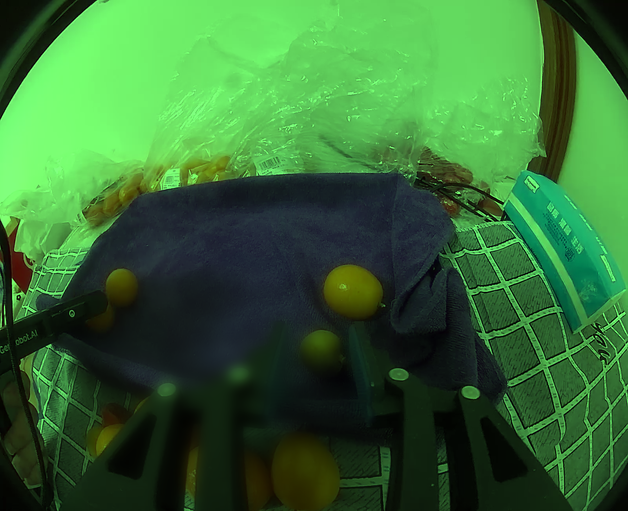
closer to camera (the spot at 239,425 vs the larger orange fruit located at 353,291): the spot at 239,425
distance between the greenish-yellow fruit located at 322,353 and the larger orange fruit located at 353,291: 4 cm
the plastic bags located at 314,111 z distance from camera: 20 cm
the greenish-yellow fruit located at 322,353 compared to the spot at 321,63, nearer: the greenish-yellow fruit located at 322,353
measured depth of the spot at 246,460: 8 cm
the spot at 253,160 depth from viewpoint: 24 cm
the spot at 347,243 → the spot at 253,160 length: 14 cm
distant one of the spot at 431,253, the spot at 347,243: the spot at 347,243
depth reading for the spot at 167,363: 13 cm
